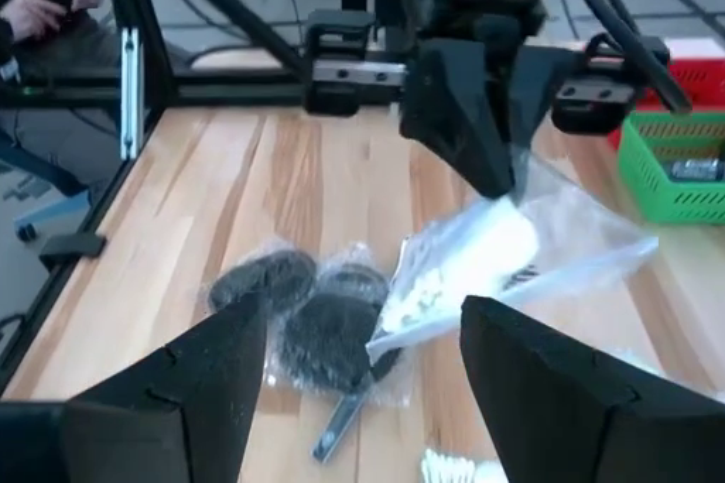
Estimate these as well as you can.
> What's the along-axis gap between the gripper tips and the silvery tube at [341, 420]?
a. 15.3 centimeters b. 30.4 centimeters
a. 15.3 centimeters
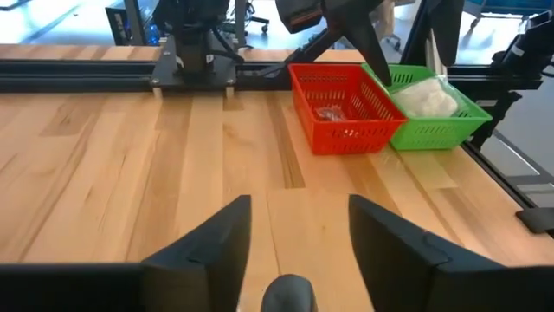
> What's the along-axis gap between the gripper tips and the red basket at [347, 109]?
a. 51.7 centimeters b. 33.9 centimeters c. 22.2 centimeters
b. 33.9 centimeters
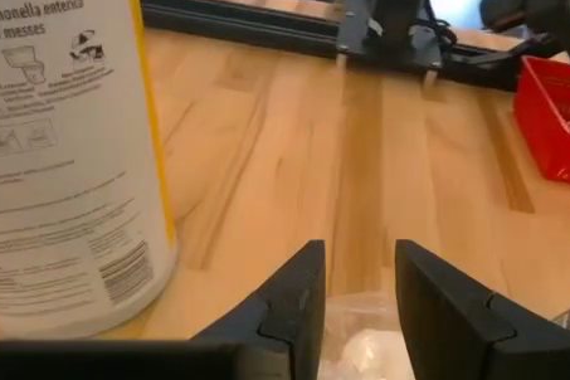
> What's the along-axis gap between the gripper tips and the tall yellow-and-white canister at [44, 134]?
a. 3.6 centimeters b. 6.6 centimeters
a. 3.6 centimeters
